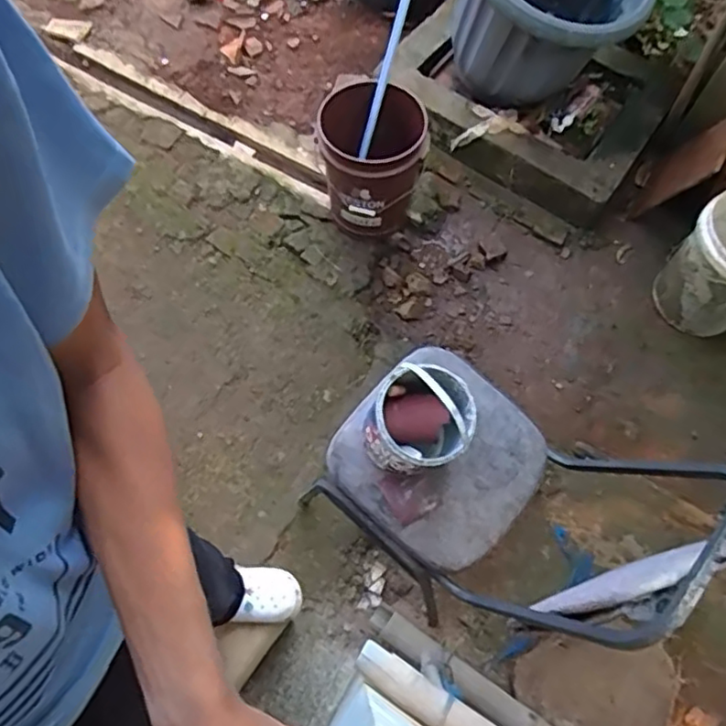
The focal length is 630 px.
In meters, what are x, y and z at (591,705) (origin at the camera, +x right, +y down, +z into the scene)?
(0.531, 0.794, 1.442)

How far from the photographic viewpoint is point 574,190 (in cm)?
200.8

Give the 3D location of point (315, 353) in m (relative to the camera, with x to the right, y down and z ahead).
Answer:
(-0.140, -0.027, 1.848)

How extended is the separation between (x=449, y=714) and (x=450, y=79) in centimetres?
196.4

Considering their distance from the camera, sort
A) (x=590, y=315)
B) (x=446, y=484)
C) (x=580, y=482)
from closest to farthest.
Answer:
(x=446, y=484), (x=580, y=482), (x=590, y=315)

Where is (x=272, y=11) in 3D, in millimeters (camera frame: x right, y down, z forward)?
(-344, -1336, 2391)

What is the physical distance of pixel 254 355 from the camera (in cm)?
183.7

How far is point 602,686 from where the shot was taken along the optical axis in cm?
146.2

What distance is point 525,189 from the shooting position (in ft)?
6.755

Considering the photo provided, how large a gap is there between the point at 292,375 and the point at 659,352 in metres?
1.120

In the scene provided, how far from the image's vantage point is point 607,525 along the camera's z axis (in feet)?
5.418

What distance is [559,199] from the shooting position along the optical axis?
2027 millimetres

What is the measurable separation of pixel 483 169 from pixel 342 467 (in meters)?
1.273

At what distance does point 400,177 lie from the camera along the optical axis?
1.742 metres

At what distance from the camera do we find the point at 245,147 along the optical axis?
2116 mm

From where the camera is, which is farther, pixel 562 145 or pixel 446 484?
pixel 562 145

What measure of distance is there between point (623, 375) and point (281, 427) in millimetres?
1029

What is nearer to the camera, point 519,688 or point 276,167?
point 519,688

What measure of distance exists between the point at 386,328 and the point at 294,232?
16.72 inches

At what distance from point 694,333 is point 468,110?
3.283 feet

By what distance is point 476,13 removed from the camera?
2.037 meters

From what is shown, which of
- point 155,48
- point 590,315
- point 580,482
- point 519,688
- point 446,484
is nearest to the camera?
point 446,484

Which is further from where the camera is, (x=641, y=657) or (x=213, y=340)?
(x=213, y=340)
